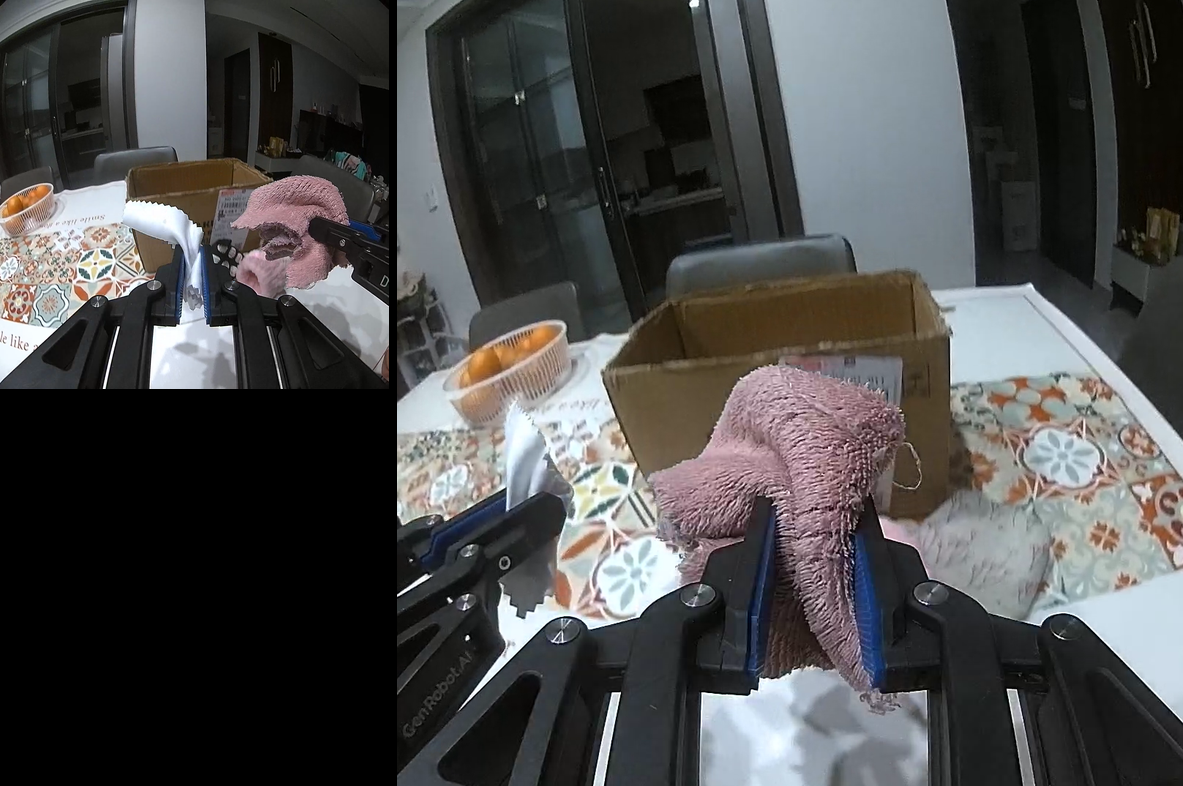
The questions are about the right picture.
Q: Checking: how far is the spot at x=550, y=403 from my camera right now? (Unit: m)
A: Approximately 0.624 m.
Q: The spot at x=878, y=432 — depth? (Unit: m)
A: Estimated at 0.110 m.
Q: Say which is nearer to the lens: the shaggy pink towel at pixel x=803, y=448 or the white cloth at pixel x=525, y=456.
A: The shaggy pink towel is closer.
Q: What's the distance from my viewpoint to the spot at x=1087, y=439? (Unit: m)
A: Its depth is about 0.352 m.
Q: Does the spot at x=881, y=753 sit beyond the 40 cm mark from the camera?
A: No.
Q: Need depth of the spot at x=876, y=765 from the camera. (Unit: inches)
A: Roughly 6.9 in from the viewpoint.
